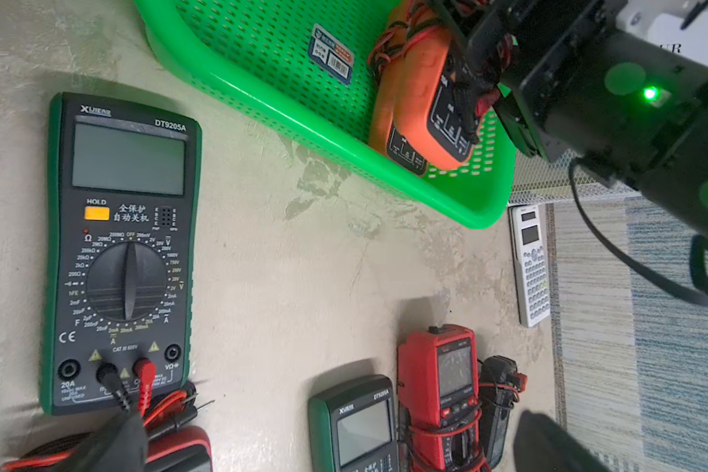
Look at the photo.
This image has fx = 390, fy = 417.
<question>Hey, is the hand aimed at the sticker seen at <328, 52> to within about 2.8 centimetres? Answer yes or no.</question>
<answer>No.</answer>
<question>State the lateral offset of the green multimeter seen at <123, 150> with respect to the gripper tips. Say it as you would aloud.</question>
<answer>Left by twelve centimetres.</answer>
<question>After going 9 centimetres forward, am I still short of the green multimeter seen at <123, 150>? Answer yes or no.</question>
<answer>Yes.</answer>
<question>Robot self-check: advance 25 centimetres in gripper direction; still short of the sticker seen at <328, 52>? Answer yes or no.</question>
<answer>Yes.</answer>
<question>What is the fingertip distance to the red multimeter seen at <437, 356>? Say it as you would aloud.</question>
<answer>Thirty-one centimetres.</answer>
